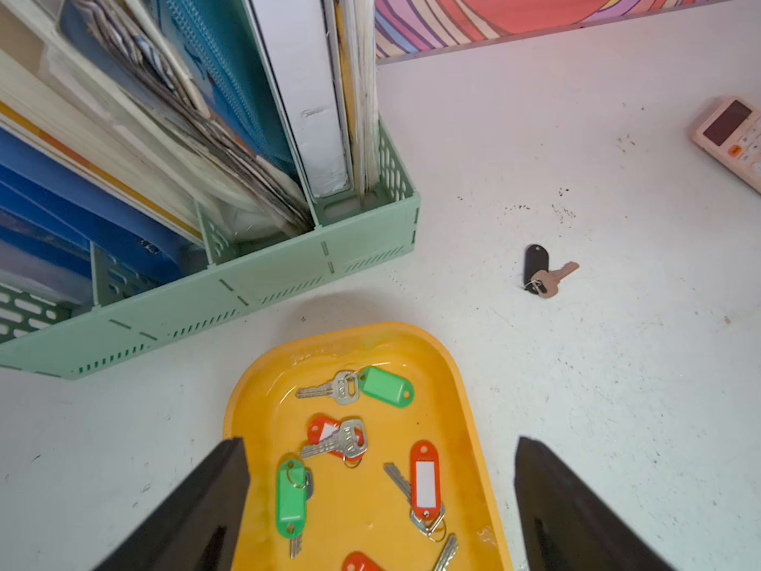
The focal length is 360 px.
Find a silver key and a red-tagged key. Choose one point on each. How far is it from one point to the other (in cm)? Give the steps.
Silver key: pixel (338, 388), depth ≈ 30.8 cm
Red-tagged key: pixel (424, 460), depth ≈ 28.5 cm
Difference across the image ≈ 8.4 cm
Depth difference = 30.8 - 28.5 = 2.3 cm
Distance = √(difference across the image² + depth difference²) = √(8.4² + 2.3²) = 8.7 cm
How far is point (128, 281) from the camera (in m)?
0.29
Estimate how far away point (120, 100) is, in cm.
19.6
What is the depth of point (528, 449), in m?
0.09
